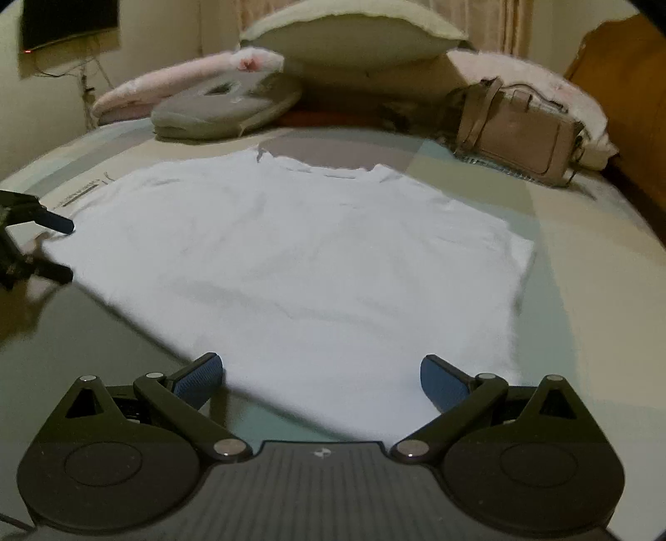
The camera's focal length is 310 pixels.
The camera is separated from point <380, 207> by 288 millimeters.
Seen from the camera, the bed at <583, 258> lies at a depth of 232 millimeters.
The range from the camera to point <535, 159> is 379 millimeters.
Point <244, 423> appears at a camera distance of 129 millimeters.
Seen from the camera, point <110, 187> lies at a depth of 374 millimeters.
